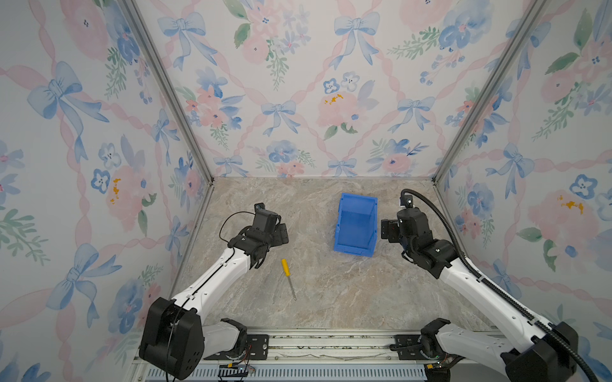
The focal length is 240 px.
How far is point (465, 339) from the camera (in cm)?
56.9
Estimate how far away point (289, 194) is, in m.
1.17
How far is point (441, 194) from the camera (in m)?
1.22
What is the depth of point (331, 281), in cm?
89.2
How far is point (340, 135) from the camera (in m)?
1.07
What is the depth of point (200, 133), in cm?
105.1
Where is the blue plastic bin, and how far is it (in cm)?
(357, 219), 106.4 cm
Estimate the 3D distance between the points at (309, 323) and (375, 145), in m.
0.80
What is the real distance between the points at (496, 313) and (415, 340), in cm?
39.9
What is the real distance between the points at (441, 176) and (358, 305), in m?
0.80
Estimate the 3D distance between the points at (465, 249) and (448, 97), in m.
0.64
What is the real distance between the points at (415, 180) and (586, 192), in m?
0.66
